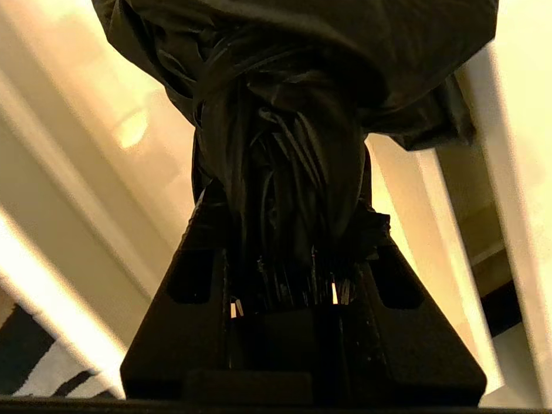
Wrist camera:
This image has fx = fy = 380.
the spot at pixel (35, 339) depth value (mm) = 587
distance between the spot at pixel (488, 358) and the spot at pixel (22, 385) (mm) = 684
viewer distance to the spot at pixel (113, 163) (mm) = 259
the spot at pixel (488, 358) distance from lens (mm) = 324
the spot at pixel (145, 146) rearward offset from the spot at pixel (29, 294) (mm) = 103
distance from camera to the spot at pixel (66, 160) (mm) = 212
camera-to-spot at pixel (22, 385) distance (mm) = 601
